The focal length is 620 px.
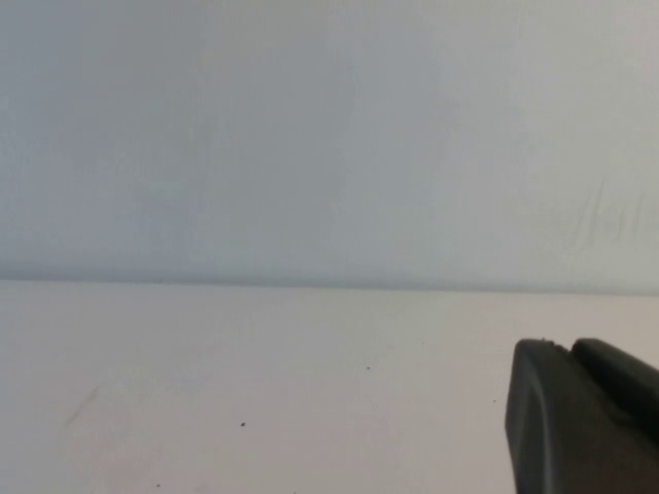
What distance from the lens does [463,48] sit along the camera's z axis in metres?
0.650

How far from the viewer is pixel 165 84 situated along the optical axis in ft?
2.198

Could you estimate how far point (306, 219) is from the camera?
74.5 cm

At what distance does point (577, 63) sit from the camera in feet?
2.158

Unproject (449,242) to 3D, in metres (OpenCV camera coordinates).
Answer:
(0.151, -0.016, 0.759)

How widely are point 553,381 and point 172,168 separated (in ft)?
2.193

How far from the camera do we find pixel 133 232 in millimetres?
756

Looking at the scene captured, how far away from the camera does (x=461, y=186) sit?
0.723m

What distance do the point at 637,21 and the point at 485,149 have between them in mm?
194

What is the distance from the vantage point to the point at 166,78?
2.188 feet

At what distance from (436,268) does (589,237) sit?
0.185m

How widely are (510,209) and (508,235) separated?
3.4 cm

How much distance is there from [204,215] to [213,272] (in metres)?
0.078

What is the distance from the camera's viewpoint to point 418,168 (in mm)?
712

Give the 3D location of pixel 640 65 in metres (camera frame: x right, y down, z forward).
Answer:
(0.331, -0.200, 0.659)

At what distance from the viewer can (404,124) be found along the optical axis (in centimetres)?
68.8

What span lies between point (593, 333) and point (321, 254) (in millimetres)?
320

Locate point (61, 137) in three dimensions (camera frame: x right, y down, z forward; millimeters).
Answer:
(-295, -132, 699)
